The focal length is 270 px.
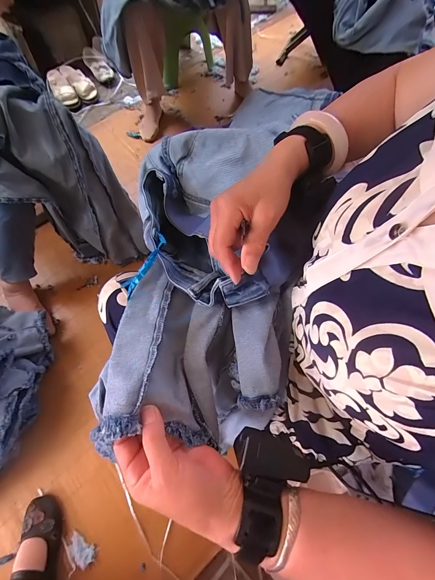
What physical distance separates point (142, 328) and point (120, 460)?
13.2cm

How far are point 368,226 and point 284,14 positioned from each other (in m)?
1.95

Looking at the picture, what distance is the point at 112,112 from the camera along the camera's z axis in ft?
4.09

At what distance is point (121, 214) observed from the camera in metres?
0.81

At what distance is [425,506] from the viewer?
0.36m

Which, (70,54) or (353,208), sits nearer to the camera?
(353,208)

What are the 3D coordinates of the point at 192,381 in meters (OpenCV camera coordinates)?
(-0.029, 0.104, 0.309)

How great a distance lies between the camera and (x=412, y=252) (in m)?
0.18

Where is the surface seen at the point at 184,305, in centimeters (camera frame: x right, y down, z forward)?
(-4.5, 2.1, 36.9)

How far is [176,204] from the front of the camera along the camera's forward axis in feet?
1.40

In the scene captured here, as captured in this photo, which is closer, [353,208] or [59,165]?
[353,208]

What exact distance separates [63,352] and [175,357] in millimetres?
669

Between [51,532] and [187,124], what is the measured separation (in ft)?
4.95

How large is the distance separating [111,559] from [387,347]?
2.690 ft

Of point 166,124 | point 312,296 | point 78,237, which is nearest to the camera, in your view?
point 312,296

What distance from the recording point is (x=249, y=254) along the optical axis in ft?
0.90

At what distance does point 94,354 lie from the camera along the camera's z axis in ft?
2.72

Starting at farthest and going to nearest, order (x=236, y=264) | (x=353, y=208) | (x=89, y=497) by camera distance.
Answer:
(x=89, y=497)
(x=236, y=264)
(x=353, y=208)

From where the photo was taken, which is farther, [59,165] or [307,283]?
[59,165]

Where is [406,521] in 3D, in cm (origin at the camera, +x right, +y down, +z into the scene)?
(16.4, 20.1, 23.6)

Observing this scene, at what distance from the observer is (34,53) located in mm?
1290

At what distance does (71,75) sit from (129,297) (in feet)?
4.88

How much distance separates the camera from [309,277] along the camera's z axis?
0.905ft
